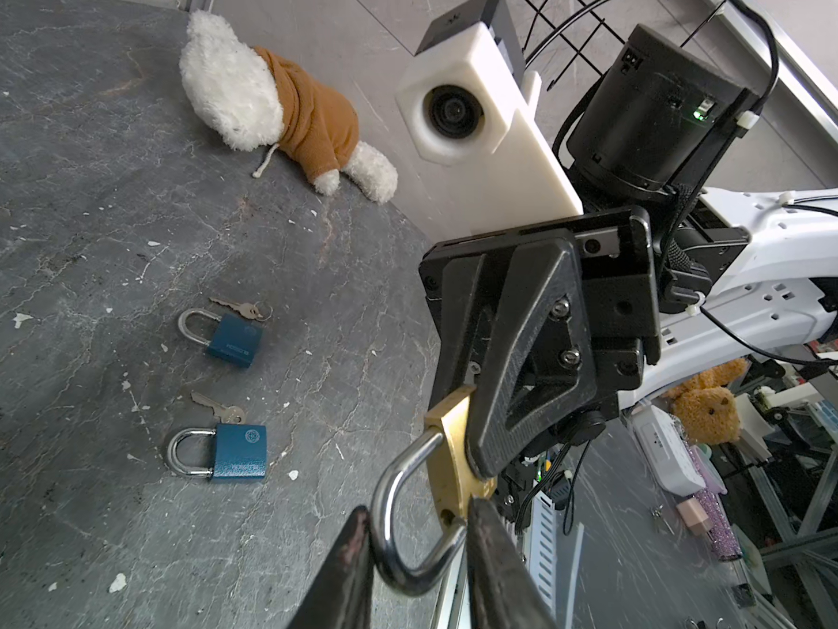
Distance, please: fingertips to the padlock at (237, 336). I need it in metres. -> Around 0.279 m, I'd say.
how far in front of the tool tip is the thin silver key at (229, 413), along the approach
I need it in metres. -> About 0.171 m.
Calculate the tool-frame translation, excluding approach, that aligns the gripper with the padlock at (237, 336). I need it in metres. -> The alignment correction needed for the padlock at (237, 336) in the end effector's frame is 0.152 m to the left and 0.077 m down.
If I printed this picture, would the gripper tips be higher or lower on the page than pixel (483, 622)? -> In the picture, the gripper tips appear higher than pixel (483, 622).
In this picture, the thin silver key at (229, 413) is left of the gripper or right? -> Looks like left.
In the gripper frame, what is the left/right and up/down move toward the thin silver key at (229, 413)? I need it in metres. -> It's 0.145 m to the left and 0.112 m down.
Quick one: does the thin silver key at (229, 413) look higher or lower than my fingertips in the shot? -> The thin silver key at (229, 413) is higher in the shot.
